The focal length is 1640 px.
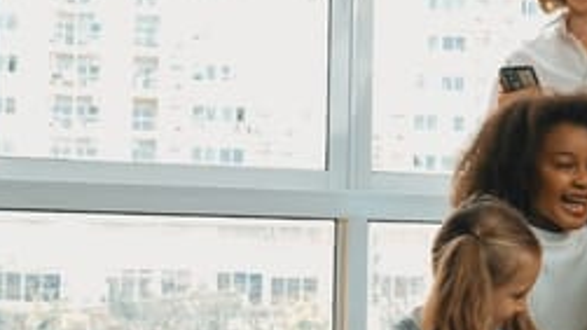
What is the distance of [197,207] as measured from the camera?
11.6 ft

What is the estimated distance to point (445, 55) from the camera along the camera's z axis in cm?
372

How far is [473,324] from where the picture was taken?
2.43 metres

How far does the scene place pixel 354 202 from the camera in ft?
11.8

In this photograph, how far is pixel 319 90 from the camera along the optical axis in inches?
144

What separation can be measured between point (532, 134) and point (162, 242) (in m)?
1.07

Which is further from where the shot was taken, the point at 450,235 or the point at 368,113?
the point at 368,113

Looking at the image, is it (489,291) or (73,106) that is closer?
(489,291)

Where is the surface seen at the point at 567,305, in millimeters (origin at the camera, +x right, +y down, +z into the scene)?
(476, 244, 2842)

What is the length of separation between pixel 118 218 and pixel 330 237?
471 millimetres

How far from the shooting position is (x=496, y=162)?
2.80 m

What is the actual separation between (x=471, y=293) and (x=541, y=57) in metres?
0.97

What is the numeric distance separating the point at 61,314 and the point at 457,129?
3.20ft

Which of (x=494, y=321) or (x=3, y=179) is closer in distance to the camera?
(x=494, y=321)

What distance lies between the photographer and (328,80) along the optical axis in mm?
3652

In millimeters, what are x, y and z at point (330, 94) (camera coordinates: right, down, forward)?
(83, -155, 3642)

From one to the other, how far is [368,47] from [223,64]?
0.32 meters

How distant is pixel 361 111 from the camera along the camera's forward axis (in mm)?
3647

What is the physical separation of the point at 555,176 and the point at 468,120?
1.01 meters

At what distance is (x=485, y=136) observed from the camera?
9.33 feet

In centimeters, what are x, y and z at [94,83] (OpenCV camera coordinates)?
(-43, -17, 355)
